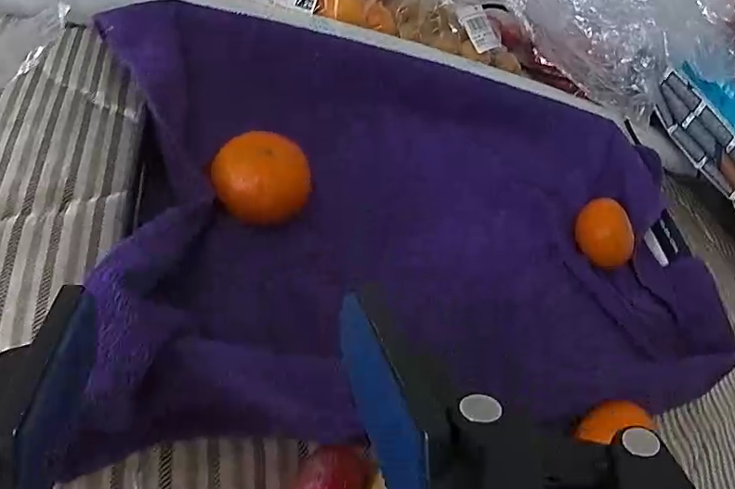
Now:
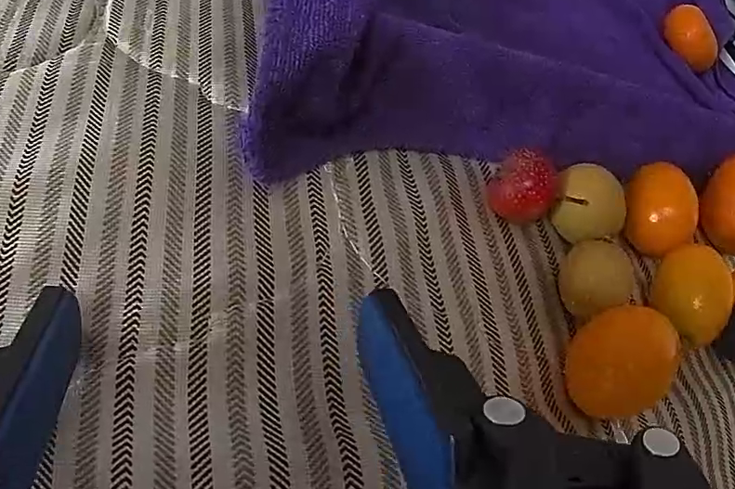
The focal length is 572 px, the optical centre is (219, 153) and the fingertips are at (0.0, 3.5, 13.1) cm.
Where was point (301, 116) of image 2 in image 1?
[92, 434]
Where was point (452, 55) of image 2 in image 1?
[254, 376]
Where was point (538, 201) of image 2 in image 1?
out of view
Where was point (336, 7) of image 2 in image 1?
[121, 348]
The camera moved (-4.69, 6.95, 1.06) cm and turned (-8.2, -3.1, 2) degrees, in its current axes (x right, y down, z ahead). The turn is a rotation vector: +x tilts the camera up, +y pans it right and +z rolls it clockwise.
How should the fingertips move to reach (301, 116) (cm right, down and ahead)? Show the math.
Match in image 1: (92, 434)
Lens distortion: too large to triangulate
Depth by eye ≈ 14.8 cm
Right of the camera = (x − centre x) × depth ÷ focal length = (301 − 219) × 14.8 ÷ 572 = 2.1 cm
Down from the camera = (y − centre y) × depth ÷ focal length = (116 − 153) × 14.8 ÷ 572 = -1.0 cm
Offset = (right, down, depth) − fingertips = (2.1, -1.0, 14.8) − (0.0, 3.5, 13.1) = (2.1, -4.5, 1.7) cm
Between the fingers? no
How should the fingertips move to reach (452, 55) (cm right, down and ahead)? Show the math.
Match in image 1: (254, 376)
Lens distortion: too large to triangulate
Depth by eye ≈ 15.3 cm
Right of the camera ≈ 6.7 cm
Down from the camera ≈ -2.8 cm
Offset = (right, down, depth) − fingertips = (6.7, -2.8, 15.3) − (0.0, 3.5, 13.1) = (6.7, -6.3, 2.2) cm
Between the fingers? no
